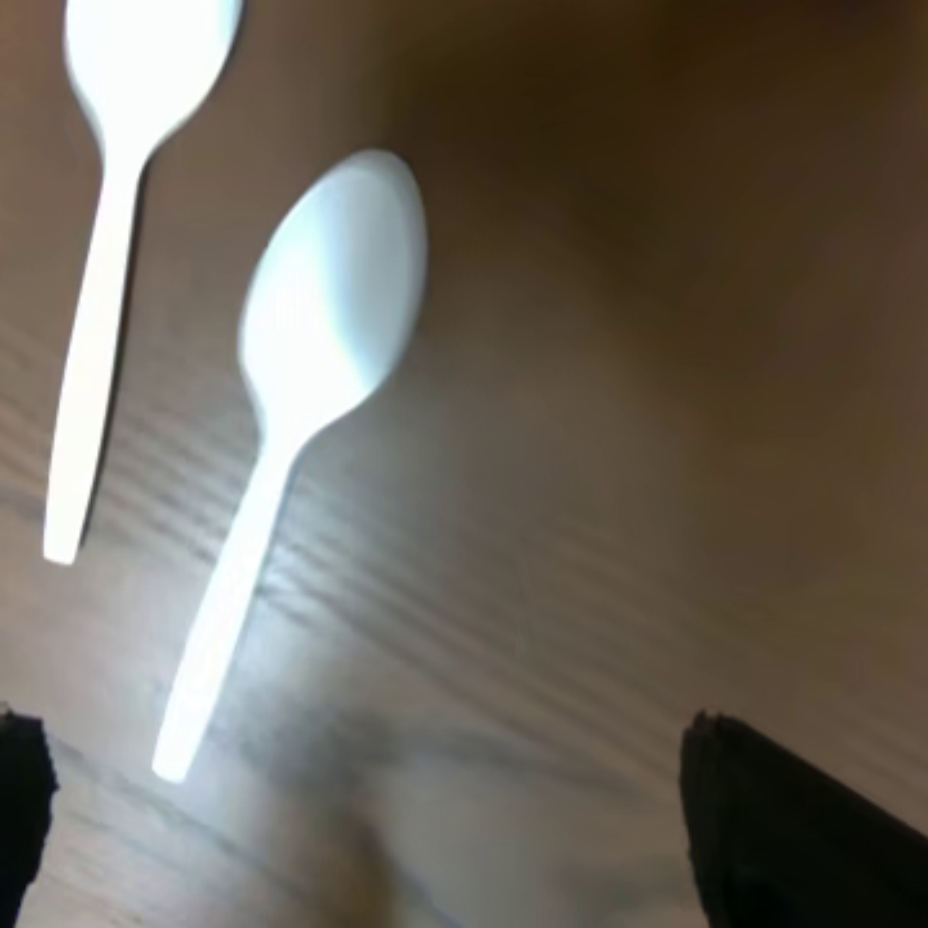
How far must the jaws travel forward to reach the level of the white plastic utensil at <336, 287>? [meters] 0.121
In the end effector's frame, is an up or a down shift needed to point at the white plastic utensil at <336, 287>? up
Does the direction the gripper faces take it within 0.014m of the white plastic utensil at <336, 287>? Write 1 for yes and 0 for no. 0
